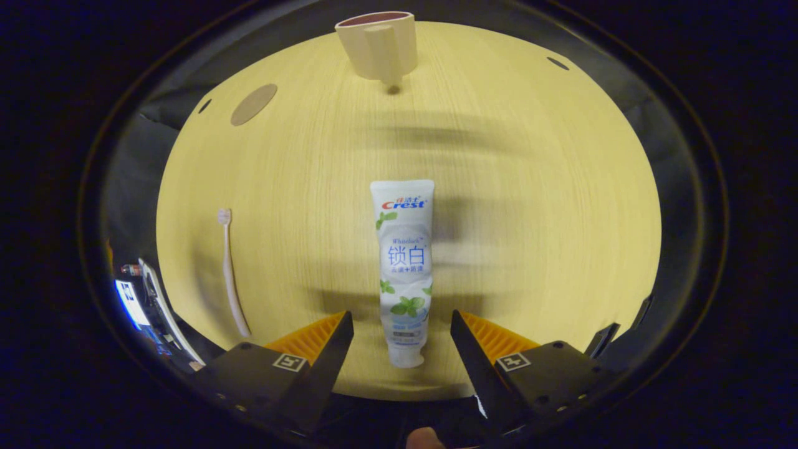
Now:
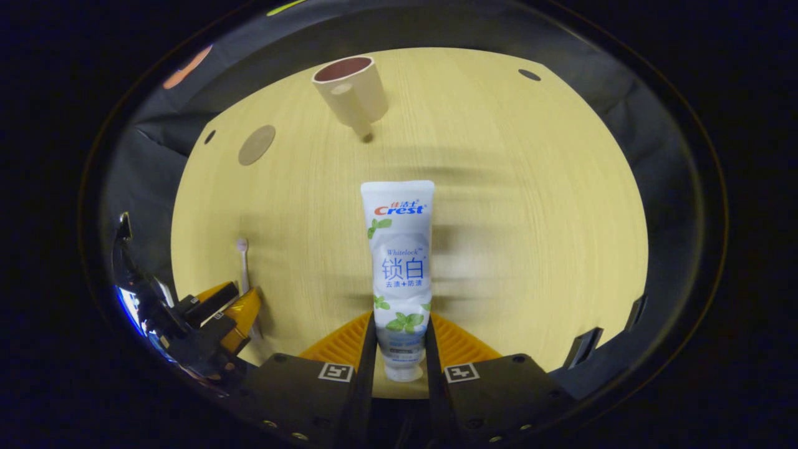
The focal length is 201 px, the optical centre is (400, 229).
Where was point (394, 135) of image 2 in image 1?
[424, 90]
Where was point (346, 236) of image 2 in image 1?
[361, 204]
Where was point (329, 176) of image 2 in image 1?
[341, 130]
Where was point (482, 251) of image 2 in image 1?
[528, 231]
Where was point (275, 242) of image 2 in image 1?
[265, 212]
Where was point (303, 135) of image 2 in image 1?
[311, 89]
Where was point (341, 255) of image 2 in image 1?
[353, 230]
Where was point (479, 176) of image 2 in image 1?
[523, 147]
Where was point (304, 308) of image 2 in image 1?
[300, 299]
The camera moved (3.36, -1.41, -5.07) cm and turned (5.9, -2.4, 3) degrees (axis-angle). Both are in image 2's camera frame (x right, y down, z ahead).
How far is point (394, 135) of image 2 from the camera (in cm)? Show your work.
In image 1: (424, 90)
Lens distortion: too large to triangulate
Depth ≈ 23.6 cm
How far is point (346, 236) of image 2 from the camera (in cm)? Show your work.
In image 1: (361, 204)
Lens distortion: small
With the camera's turn undone = (361, 204) rotated by (-5.9, 2.4, -3) degrees = (369, 227)
Disparity in x = 369 − 346 = 23 px
Pixels from centre = 369 − 400 = -31 px
Depth = (focal length × move right − pixels from centre × move ahead) ÷ disparity = (201 × 3.36 − (-31) × (-5.07)) ÷ 23 = (675.36 − 157.17) ÷ 23 = 518.19 ÷ 23 = 22.5 cm
